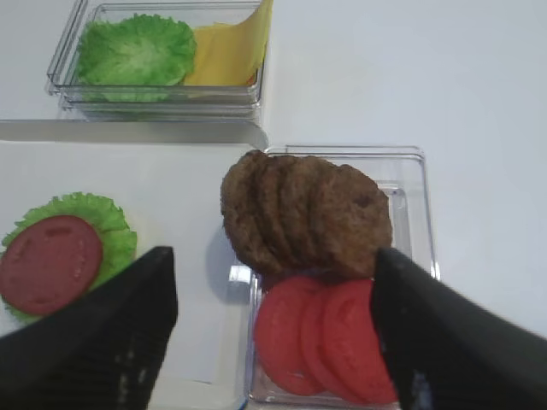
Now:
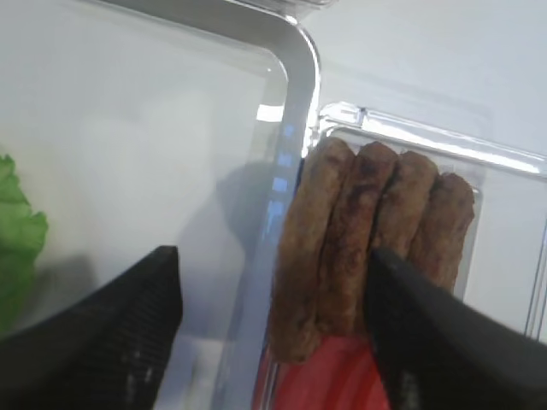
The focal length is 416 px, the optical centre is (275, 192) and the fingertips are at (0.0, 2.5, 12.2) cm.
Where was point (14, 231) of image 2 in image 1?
[122, 242]
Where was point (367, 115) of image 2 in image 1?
[291, 148]
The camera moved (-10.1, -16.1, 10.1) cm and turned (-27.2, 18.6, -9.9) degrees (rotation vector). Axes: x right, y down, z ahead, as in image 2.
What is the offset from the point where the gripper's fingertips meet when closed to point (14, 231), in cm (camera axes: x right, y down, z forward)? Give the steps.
Match in image 1: (122, 242)
Lens distortion: small
With the camera's turn undone = (122, 242) rotated by (27.2, -18.6, 9.9) degrees = (-73, -27)
Disparity in y = -27 - 231 = -258 px
Pixels from centre = -27 - 192 = -219 px
Depth = (focal length * move down - pixels from centre * move ahead) / disparity = (416 * (-16.1) - (-219) * 10.1) / (-258) = (-6697.6 - (-2211.9)) / (-258) = -4485.7 / (-258) = 17.4 cm
Right of the camera = (x - centre x) * depth / focal length = (14 - 275) * 17.4 / 416 = -10.9 cm
Down from the camera = (y - centre y) * depth / focal length = (231 - 192) * 17.4 / 416 = 1.6 cm
From the fingertips = (right, down, depth) - fingertips = (-10.9, 1.6, 17.4) - (0.0, 2.5, 12.2) = (-10.9, -0.9, 5.2) cm
Between the fingers? no
